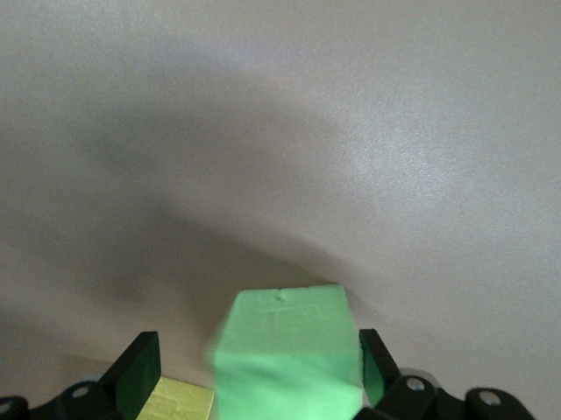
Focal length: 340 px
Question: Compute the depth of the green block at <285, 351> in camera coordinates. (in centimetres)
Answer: approx. 13.1 centimetres

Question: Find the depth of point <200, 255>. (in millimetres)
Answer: approx. 185 millimetres

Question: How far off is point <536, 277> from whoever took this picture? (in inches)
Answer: approx. 7.1 inches

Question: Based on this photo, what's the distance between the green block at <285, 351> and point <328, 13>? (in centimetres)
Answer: approx. 15.0 centimetres

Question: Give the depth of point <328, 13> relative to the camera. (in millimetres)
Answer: approx. 157 millimetres

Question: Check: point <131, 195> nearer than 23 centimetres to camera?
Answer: yes

